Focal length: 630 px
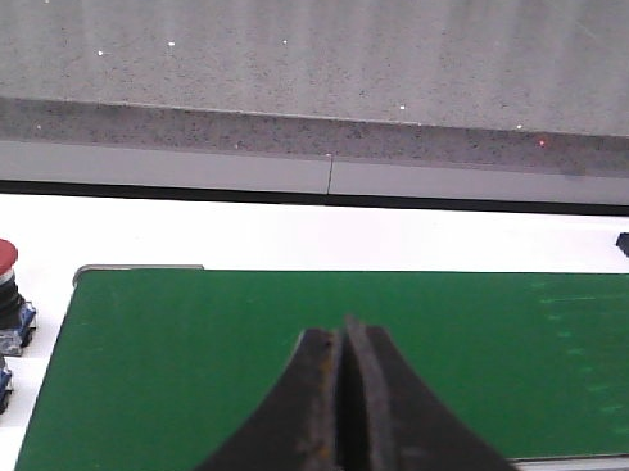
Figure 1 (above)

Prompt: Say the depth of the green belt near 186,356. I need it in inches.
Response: 14.0 inches.

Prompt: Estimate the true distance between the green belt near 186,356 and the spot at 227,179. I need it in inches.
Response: 10.9 inches.

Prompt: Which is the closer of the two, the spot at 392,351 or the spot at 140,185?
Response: The spot at 392,351.

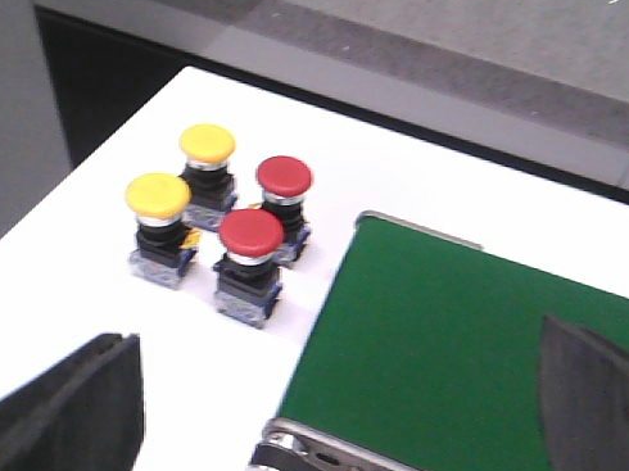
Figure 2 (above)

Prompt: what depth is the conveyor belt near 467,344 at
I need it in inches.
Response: 13.5 inches.

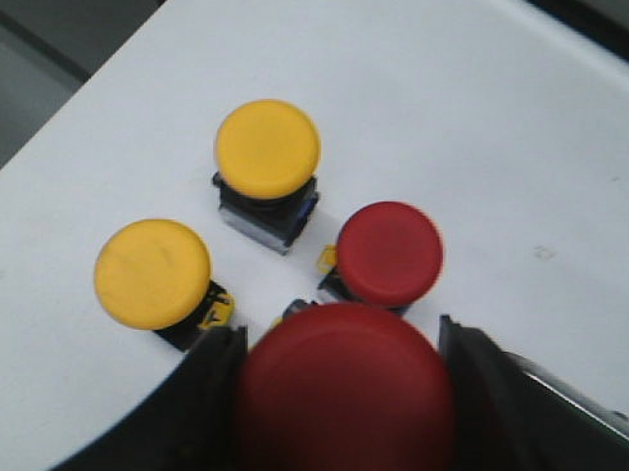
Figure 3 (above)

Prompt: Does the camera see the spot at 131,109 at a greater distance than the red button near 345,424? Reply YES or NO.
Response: YES.

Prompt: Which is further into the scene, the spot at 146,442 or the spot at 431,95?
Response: The spot at 431,95.

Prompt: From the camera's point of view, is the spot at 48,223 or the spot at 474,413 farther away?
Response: The spot at 48,223.

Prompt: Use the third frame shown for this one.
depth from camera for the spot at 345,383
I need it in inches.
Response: 4.1 inches.

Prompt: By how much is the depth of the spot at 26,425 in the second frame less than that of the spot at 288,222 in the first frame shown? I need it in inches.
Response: 20.2 inches.

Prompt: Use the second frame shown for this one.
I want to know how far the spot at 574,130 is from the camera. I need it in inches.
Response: 20.4 inches.

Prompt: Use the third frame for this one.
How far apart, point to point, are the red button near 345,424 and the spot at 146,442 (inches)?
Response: 1.4 inches.

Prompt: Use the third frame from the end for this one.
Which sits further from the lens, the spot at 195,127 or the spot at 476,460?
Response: The spot at 195,127.

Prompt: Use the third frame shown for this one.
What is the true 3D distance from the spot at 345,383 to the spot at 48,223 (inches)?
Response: 9.2 inches.

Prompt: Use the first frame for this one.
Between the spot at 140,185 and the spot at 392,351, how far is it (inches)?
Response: 20.9 inches.

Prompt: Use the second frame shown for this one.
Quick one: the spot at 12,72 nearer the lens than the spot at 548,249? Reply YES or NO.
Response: NO.

